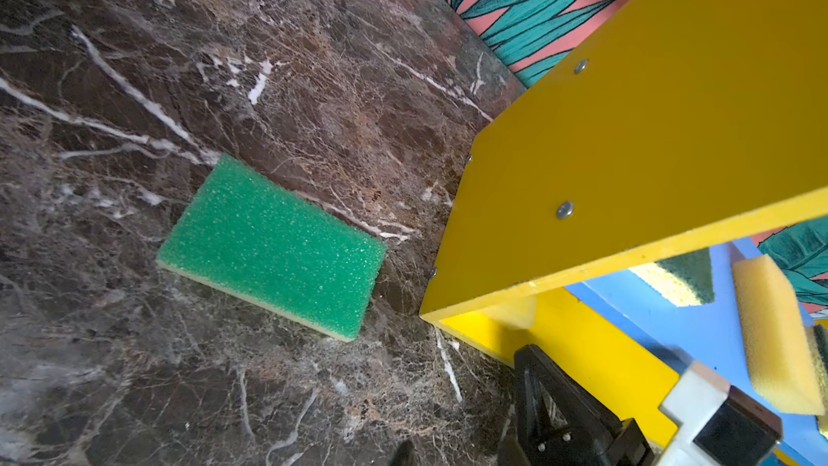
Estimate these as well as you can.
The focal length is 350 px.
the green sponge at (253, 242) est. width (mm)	67
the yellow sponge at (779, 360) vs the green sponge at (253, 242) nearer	green sponge
